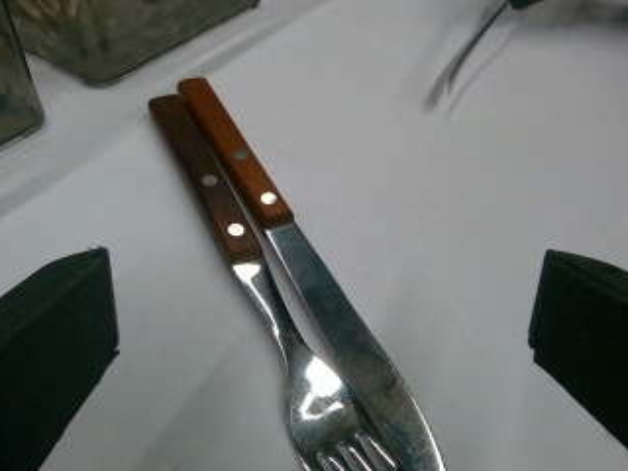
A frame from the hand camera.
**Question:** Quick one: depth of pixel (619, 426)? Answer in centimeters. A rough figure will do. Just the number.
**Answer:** 7

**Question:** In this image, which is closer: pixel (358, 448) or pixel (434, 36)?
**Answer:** pixel (358, 448)

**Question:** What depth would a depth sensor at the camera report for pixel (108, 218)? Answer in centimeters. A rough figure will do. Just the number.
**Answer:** 15

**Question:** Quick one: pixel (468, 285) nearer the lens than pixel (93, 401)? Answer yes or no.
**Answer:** no

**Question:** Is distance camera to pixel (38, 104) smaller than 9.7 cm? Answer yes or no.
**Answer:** no

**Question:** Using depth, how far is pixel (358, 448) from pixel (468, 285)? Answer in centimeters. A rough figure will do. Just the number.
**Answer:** 8

